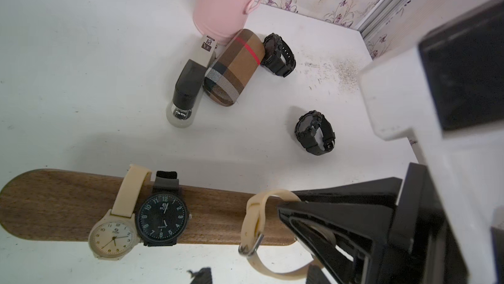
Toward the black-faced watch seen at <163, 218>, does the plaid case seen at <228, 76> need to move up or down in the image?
down
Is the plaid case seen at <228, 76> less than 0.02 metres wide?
no
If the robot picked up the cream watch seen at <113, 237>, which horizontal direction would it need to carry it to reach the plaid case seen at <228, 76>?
right
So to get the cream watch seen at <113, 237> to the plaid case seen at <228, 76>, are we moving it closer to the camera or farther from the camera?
farther
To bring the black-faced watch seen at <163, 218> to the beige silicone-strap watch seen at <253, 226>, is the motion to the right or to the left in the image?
right
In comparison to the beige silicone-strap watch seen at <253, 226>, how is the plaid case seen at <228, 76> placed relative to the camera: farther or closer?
farther
